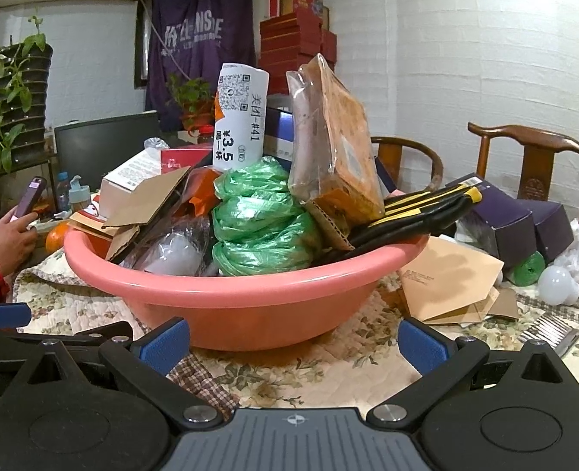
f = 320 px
Query: What's the camera's distance to point (346, 77)?
Result: About 1.547 m.
Query: Let me know whether point (410, 186) is farther from the camera than 3 m. (yes/no)
Result: No.
Query: What's nearer the camera in this picture, point (97, 154) or point (139, 88)?
Result: Point (97, 154).
Query: Quick one: depth of point (230, 304)?
Result: About 0.161 m.
Query: Depth comparison between point (110, 163) and point (277, 462): which is farther?
Result: Point (110, 163).
